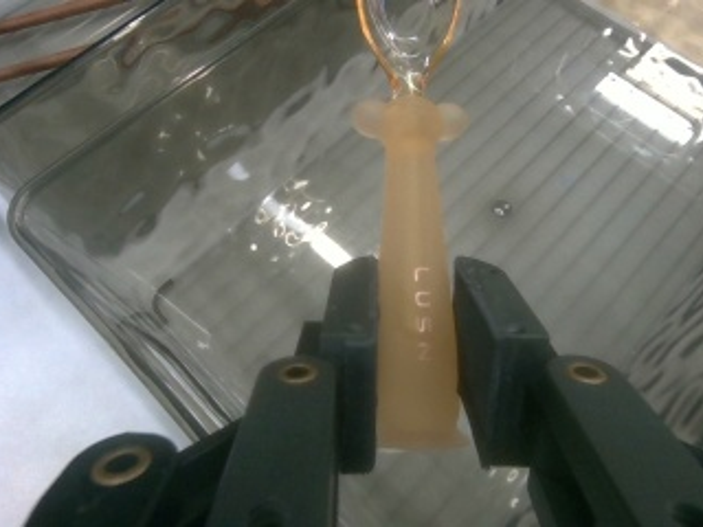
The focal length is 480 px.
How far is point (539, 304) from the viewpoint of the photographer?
0.598ft

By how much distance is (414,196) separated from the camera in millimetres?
85

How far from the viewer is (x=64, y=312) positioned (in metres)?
0.191

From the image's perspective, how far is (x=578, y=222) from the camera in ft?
0.639

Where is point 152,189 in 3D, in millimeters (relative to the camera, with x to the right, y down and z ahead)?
(-62, -23, 152)

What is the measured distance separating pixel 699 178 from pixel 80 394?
0.267 metres

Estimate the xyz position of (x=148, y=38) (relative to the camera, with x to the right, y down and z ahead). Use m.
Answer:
(-0.060, -0.067, 0.144)

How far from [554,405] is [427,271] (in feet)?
0.098

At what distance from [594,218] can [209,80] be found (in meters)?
0.157

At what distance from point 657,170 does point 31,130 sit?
23.4 cm

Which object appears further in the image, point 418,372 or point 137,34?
point 137,34

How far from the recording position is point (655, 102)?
0.710ft

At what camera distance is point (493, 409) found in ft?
0.228

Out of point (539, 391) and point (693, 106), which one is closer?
point (539, 391)

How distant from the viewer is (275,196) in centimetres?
20.4

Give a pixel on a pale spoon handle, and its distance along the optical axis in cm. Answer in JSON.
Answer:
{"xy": [414, 288], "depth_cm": 8.1}

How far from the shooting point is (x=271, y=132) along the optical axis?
187 millimetres
